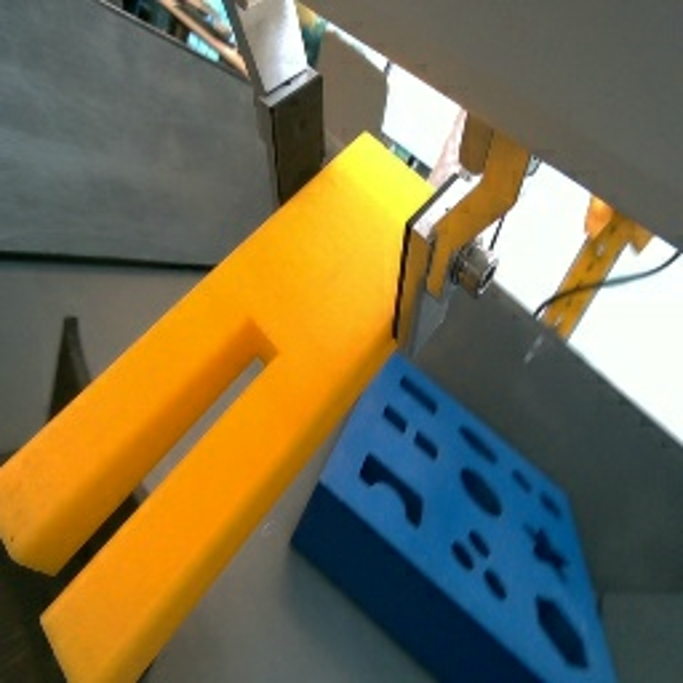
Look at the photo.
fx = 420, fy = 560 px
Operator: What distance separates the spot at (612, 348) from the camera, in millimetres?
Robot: Approx. 1572mm
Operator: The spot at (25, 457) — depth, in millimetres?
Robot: Approx. 109mm
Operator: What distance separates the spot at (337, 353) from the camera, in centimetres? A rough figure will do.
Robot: Approx. 12cm
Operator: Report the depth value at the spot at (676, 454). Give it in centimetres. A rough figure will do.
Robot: Approx. 43cm
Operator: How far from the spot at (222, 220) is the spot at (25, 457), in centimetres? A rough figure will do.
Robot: Approx. 44cm
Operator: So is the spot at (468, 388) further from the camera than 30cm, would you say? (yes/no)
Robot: Yes
